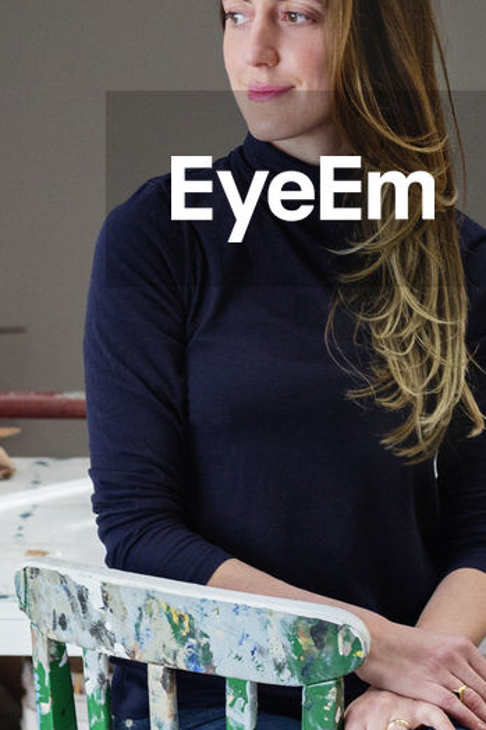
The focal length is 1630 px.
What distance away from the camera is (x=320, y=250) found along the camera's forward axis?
5.07 ft

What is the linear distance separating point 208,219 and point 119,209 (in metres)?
0.09

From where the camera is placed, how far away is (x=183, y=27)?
5.37m

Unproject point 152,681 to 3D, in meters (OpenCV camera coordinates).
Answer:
(-0.07, 0.23, 1.25)

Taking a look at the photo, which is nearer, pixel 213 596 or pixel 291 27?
pixel 213 596

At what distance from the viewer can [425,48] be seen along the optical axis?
1545 millimetres

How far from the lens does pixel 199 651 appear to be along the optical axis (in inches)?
47.0

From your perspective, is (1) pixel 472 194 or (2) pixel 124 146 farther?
(1) pixel 472 194

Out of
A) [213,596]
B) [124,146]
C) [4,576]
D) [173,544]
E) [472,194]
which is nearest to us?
[213,596]

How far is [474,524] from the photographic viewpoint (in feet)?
5.24

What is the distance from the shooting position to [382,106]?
1525 mm

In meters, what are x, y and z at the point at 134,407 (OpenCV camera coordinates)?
(-0.10, 0.04, 1.46)

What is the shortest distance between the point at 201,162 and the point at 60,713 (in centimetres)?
52

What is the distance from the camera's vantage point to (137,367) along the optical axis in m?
1.47

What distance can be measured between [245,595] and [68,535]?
3.26 ft

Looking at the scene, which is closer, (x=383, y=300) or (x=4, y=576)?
(x=383, y=300)

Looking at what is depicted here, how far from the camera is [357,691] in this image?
1.42 metres

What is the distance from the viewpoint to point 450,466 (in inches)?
63.3

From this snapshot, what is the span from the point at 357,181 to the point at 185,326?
215 millimetres

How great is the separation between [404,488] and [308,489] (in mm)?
98

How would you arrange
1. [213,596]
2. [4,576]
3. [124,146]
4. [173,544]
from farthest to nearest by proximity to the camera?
[124,146] → [4,576] → [173,544] → [213,596]

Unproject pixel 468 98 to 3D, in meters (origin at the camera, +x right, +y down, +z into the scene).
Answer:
(0.77, -0.90, 5.48)

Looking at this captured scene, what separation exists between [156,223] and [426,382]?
0.29m
